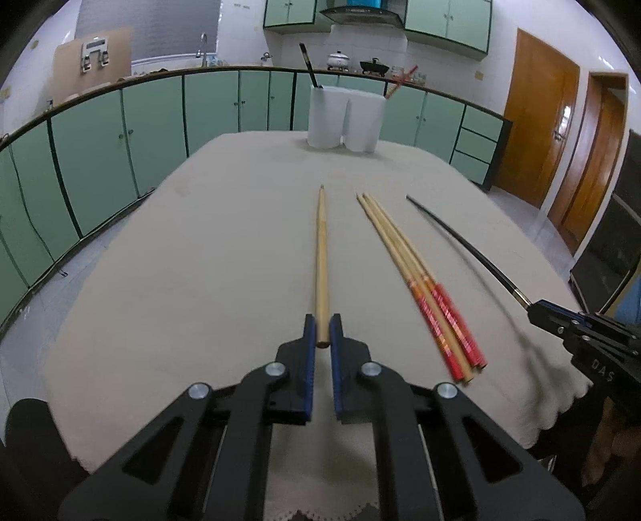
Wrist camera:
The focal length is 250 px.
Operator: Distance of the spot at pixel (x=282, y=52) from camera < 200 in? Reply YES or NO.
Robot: YES
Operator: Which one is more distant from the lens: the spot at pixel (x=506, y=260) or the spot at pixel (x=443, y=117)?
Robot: The spot at pixel (x=443, y=117)
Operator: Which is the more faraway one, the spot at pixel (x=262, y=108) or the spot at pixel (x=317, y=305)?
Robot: The spot at pixel (x=262, y=108)
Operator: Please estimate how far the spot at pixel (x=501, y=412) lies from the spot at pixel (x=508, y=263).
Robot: 7.4 in
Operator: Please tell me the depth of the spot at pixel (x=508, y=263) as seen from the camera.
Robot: 9.2 in
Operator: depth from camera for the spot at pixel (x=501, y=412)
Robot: 4.3 in
